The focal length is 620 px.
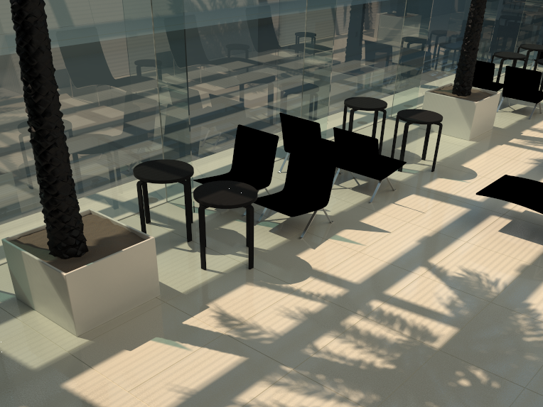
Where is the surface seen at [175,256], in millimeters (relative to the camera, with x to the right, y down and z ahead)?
(-1086, 597, 7060)

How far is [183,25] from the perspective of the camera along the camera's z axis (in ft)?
24.0

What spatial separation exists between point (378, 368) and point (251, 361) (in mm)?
1121

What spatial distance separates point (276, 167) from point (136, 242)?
4101 millimetres

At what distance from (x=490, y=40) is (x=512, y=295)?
8.68 metres

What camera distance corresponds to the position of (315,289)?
21.2 ft

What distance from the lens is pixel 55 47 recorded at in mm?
6769

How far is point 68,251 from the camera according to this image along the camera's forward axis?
5638 millimetres

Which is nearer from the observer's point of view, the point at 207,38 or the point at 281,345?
the point at 281,345

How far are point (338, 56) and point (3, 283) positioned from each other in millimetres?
6458

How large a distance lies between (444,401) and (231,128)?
5341mm

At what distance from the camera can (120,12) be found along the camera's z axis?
727 cm

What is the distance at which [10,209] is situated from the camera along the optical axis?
6.73m

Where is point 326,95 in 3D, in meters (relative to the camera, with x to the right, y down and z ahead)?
(0.83, -1.56, 9.83)

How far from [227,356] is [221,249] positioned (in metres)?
2.06

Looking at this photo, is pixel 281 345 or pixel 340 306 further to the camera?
pixel 340 306

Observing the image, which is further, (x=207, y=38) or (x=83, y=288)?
(x=207, y=38)

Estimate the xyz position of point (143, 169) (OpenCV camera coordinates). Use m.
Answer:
(-1.45, -0.36, 7.33)

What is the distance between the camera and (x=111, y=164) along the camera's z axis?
762 cm

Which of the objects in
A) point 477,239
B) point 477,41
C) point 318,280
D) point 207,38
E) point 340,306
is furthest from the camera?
point 477,41

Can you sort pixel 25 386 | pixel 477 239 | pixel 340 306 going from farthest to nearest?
pixel 477 239 → pixel 340 306 → pixel 25 386

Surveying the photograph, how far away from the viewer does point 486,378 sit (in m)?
5.15

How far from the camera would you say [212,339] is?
560 centimetres
